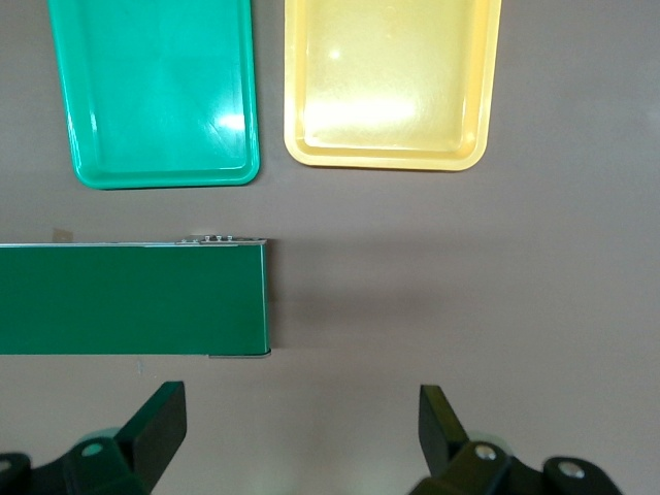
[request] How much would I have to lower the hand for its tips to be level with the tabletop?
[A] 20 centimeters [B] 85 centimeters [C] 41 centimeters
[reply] [C] 41 centimeters
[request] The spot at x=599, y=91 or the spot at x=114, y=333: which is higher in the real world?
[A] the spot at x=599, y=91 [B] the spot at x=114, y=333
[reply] [B] the spot at x=114, y=333
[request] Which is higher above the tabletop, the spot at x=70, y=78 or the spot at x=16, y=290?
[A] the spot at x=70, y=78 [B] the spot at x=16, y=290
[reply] [B] the spot at x=16, y=290
